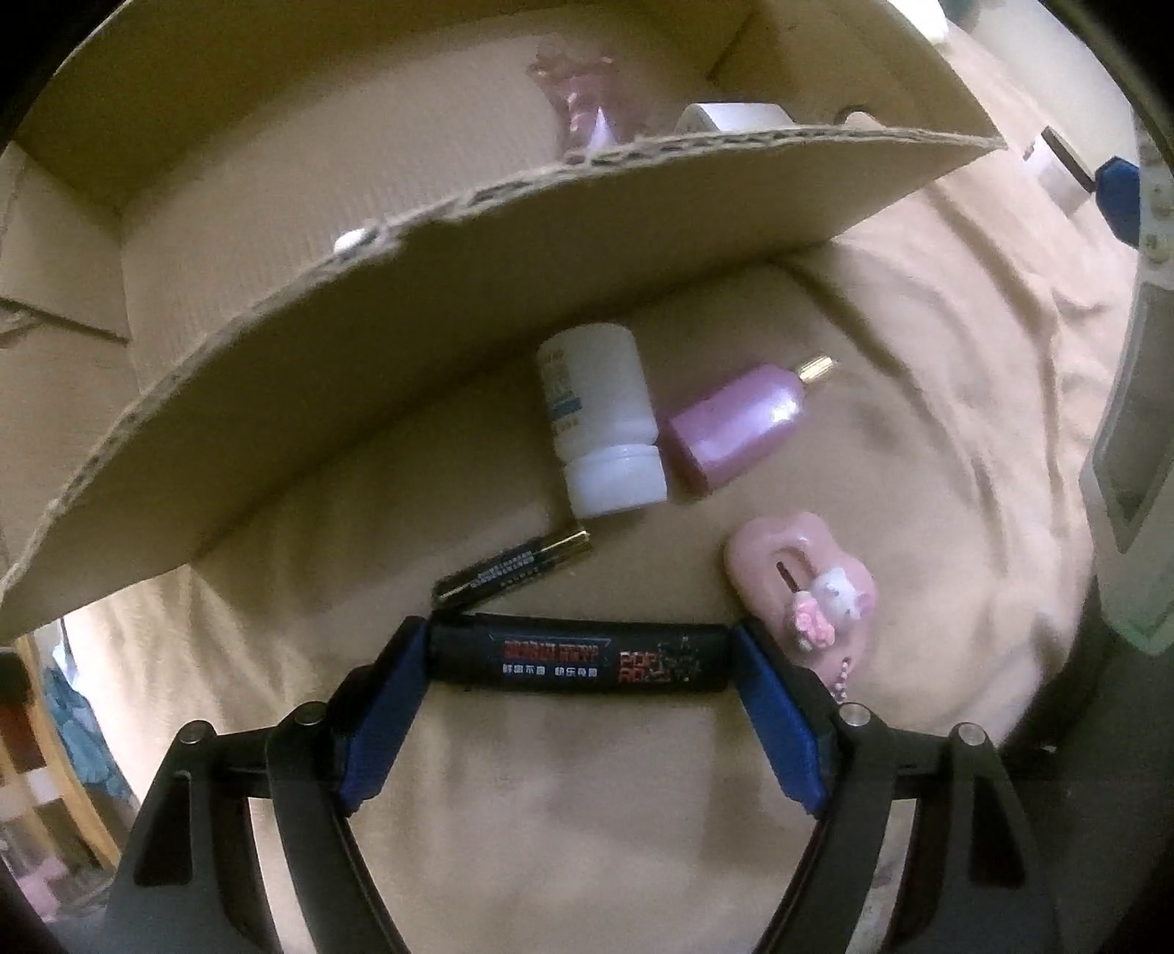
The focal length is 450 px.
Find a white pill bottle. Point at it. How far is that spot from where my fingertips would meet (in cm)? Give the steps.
Where the fingertips would meet: pixel (581, 617), depth ≈ 13.1 cm
White pill bottle: pixel (601, 415), depth ≈ 10.7 cm
Ahead = object depth − fingertip depth = 10.7 − 13.1 = -2.4 cm
Right of the fingertips ≈ 0.5 cm
Down from the fingertips ≈ -5.5 cm
Straight-line distance = √(ahead² + right² + down²) = √((-2.4)² + 0.5² + (-5.5)²) = 6.0 cm
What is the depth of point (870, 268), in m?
0.134
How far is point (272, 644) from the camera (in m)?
0.111
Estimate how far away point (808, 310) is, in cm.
13.0
